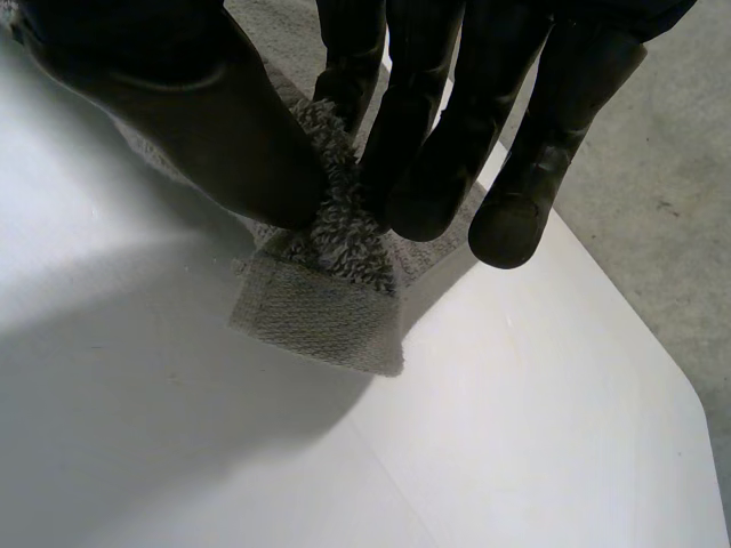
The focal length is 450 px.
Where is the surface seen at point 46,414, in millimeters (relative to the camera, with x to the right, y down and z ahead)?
(-83, 38, 117)

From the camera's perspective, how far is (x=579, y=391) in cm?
33.4

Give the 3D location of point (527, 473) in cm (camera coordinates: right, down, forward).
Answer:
(8.8, 10.8, 23.9)

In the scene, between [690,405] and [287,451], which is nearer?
[287,451]

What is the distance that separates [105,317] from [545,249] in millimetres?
435

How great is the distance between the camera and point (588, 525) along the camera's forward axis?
25.2 centimetres

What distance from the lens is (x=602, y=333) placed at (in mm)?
447

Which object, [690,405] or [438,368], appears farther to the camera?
[690,405]

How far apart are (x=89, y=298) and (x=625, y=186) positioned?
24.70 inches

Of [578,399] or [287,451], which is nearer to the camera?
[287,451]

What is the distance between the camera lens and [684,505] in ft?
1.201

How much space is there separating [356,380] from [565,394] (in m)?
0.197

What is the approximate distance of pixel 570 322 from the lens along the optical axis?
1.308ft

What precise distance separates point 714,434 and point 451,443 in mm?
605

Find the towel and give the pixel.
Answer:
(332,297)

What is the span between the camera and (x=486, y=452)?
22.4 cm

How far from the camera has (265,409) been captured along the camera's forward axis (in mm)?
157

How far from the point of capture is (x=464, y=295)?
11.66 inches
